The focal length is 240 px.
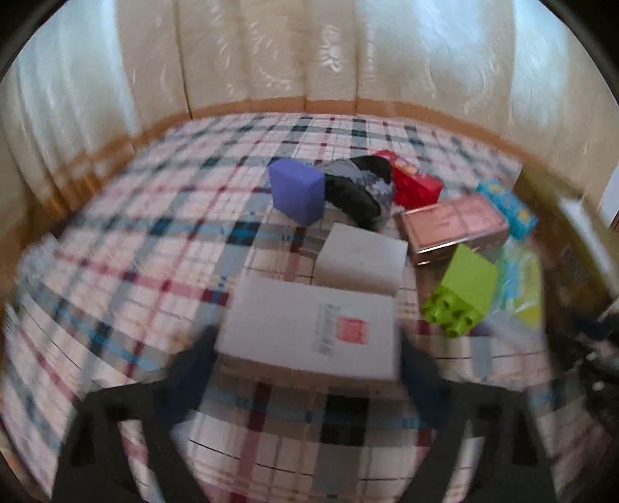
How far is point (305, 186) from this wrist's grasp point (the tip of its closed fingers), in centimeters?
8.5

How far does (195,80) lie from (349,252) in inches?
16.91

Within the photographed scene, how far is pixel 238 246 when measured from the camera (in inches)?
6.39

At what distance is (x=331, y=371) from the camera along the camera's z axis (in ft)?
0.28

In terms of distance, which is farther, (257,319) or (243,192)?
(243,192)

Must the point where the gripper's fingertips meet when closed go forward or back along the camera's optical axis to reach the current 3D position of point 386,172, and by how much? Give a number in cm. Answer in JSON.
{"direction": "forward", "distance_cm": 2.4}

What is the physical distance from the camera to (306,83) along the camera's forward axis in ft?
0.99

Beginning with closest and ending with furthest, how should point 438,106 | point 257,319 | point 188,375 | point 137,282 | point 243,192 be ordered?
point 188,375 → point 257,319 → point 137,282 → point 243,192 → point 438,106

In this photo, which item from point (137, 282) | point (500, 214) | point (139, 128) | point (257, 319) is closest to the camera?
point (257, 319)

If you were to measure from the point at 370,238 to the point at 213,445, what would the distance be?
0.14 meters

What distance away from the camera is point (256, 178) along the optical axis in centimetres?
21.5

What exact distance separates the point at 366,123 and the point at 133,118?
449 mm

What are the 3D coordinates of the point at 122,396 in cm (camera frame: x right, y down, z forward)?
(-6.4, 4.6, 5.5)

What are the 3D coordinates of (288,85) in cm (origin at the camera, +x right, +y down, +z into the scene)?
(-2.3, -29.8, 31.1)

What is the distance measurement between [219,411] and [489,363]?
15.5cm

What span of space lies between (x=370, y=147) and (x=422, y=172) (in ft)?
0.39

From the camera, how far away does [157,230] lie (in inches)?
6.98

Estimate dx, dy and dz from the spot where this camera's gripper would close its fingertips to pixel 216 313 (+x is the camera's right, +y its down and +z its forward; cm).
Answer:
(-5.0, -0.6, 0.0)

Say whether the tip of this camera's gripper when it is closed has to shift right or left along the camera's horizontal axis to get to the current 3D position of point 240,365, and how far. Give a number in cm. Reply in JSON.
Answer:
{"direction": "left", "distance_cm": 2.7}

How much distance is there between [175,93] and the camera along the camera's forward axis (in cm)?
31.5

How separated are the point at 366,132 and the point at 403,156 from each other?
7.7 cm

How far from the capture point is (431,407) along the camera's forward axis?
6.3 cm

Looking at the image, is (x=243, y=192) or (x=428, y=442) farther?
(x=243, y=192)

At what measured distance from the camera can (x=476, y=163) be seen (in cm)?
25.5

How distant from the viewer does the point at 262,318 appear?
3.88 inches

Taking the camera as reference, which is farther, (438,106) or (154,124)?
(154,124)

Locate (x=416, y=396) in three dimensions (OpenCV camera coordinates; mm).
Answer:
(43, 50, 72)
